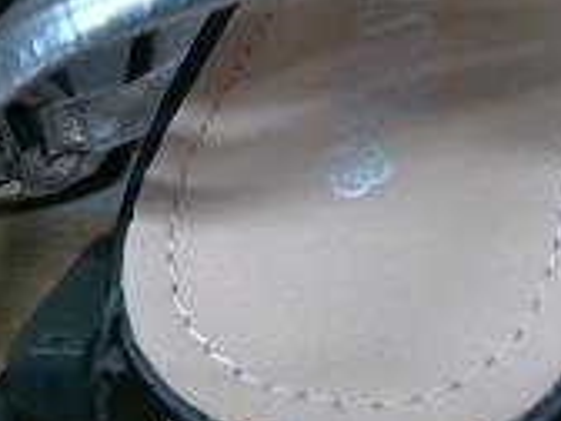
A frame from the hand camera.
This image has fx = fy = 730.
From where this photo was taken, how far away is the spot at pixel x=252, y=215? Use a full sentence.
From the lens, the spot at pixel x=252, y=215 is about 7.9 centimeters away.

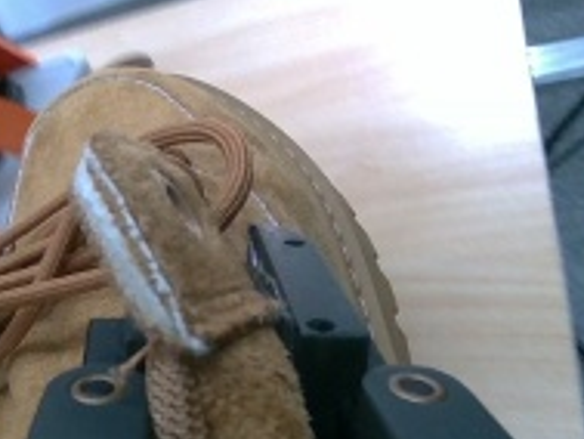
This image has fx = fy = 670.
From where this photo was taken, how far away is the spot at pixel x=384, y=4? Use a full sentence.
From the lens, the spot at pixel x=384, y=4 is about 42.2 centimeters away.

